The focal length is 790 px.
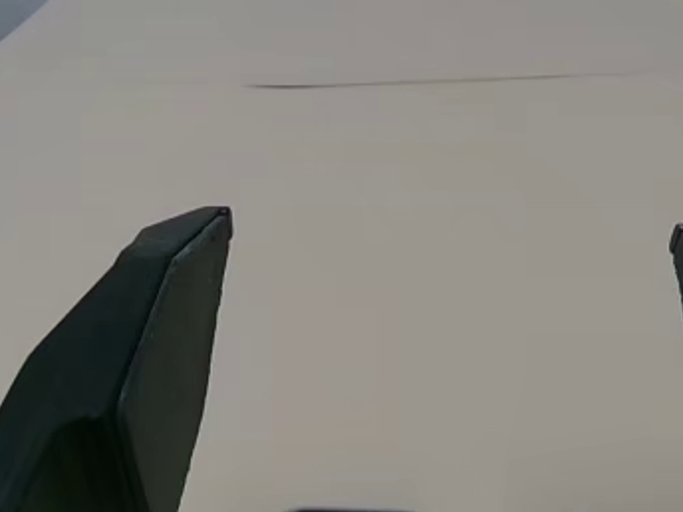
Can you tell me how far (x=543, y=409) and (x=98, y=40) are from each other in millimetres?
412

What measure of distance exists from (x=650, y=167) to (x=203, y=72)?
257mm

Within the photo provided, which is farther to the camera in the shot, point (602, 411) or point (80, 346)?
point (602, 411)

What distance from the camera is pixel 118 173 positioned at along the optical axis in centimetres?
36.5

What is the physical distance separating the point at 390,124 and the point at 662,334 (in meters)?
0.179

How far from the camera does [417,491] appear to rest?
204 mm

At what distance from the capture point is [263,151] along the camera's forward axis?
366 millimetres

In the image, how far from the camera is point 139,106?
1.396 ft

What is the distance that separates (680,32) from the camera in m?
0.416

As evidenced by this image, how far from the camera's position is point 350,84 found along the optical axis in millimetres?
415

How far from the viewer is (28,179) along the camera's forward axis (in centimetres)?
37.3

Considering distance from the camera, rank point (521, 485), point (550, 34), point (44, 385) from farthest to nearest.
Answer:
point (550, 34) → point (521, 485) → point (44, 385)

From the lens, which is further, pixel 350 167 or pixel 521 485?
pixel 350 167

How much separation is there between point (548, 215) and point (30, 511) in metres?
0.249

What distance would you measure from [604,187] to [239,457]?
0.580 feet

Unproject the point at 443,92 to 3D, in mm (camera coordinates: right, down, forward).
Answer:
(53, -83, 394)

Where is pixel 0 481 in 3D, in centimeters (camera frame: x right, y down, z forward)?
(-3.0, 2.0, 7.3)

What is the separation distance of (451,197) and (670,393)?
0.125 meters

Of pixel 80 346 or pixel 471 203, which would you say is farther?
pixel 471 203

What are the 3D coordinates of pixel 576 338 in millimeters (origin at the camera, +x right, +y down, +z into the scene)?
(73, 26, 240)

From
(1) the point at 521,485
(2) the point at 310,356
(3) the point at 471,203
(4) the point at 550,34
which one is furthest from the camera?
(4) the point at 550,34

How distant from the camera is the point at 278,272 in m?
0.288

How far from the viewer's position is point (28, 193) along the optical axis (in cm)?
36.2
